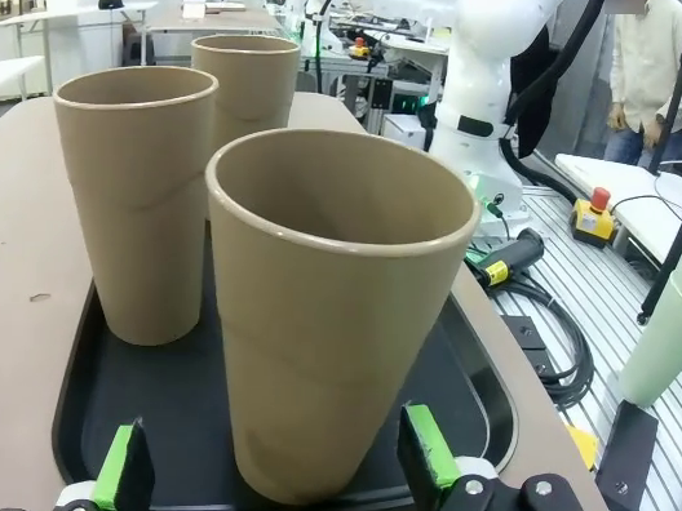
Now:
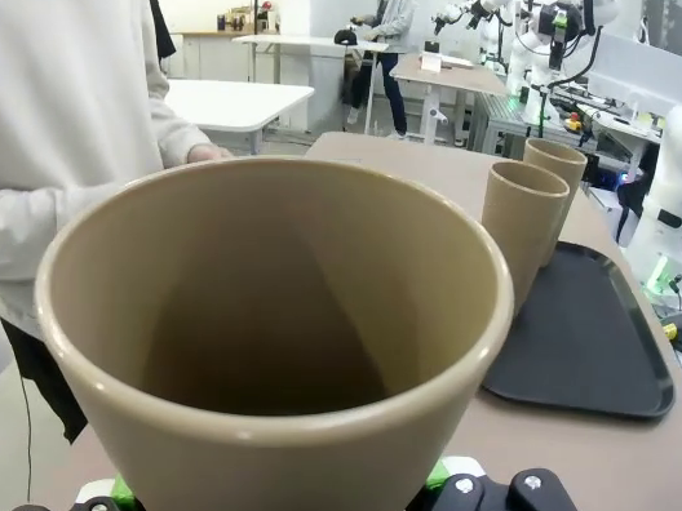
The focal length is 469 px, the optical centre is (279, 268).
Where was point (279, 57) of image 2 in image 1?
[48, 33]
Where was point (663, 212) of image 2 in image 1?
[464, 119]
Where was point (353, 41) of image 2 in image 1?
[118, 4]
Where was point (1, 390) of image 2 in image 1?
out of view
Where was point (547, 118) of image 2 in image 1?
[326, 47]
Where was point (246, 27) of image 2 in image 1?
[13, 9]
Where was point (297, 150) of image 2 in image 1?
hidden
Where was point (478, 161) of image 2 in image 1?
hidden
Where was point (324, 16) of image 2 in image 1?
out of view
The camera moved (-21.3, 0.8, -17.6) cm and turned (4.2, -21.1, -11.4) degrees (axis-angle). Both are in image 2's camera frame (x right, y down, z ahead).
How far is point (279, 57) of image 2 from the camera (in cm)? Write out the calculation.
Same point in image 1: (48, 33)
Lens distortion: too large to triangulate
Depth ≈ 369.5 cm
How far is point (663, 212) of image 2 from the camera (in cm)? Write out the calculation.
Same point in image 1: (464, 119)
Lens distortion: too large to triangulate
Depth ≈ 69.3 cm
